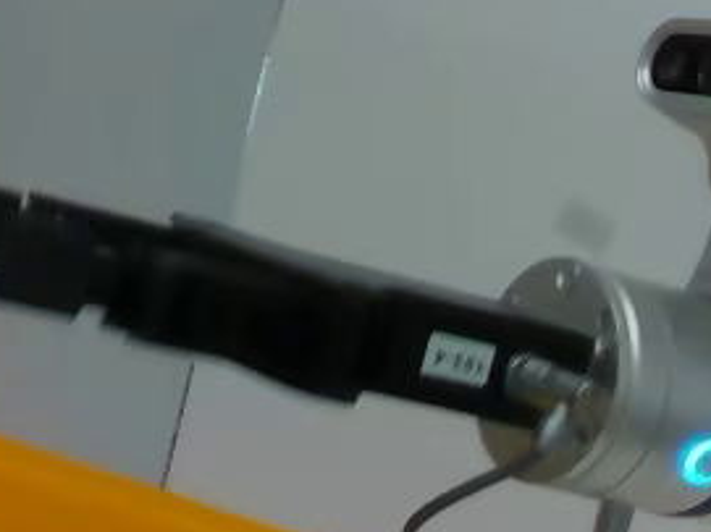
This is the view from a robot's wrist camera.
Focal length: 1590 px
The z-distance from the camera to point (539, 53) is 903 millimeters.
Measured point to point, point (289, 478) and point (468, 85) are 245 millimeters apart.
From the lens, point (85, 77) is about 749 millimeters away.
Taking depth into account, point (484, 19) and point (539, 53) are 37 millimeters apart.
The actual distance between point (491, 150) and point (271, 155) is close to 127 millimeters.
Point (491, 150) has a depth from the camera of 906 millimeters.
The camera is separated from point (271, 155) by 925 millimeters.
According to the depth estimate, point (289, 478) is 916 millimeters from the camera.
